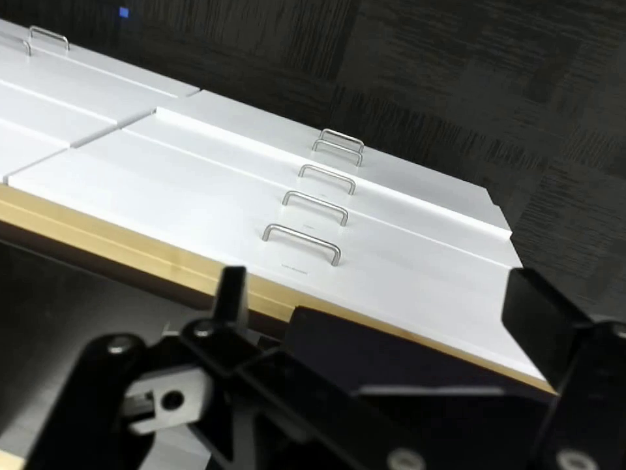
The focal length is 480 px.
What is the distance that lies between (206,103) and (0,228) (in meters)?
0.697

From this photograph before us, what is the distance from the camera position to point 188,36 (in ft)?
4.333

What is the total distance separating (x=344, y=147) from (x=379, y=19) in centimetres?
37.2

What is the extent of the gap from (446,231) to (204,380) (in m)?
0.863

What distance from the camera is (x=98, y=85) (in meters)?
1.018

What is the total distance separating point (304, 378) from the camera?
0.091 metres

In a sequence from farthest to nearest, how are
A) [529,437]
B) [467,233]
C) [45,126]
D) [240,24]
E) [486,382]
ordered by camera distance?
[240,24] → [467,233] → [45,126] → [486,382] → [529,437]

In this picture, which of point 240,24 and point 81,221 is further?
point 240,24

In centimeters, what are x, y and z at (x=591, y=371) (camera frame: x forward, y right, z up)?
(9.6, 5.4, -2.7)

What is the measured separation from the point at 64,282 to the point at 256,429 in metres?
0.521

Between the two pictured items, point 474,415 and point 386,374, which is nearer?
point 474,415

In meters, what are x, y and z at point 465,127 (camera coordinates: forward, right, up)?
(1.325, 0.411, 0.291)

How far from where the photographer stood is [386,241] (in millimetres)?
793

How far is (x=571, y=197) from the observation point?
4.480ft

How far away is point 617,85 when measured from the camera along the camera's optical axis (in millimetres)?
1232

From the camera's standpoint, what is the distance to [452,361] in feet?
1.637

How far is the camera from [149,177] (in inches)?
28.28

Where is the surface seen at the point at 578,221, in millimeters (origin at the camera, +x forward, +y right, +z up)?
(1392, 747, 37)

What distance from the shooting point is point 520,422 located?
0.090m

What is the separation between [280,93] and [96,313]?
95.2 cm

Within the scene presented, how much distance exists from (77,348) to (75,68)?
76.8cm

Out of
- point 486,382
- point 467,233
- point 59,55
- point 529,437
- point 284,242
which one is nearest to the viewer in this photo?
point 529,437

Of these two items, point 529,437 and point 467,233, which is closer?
point 529,437
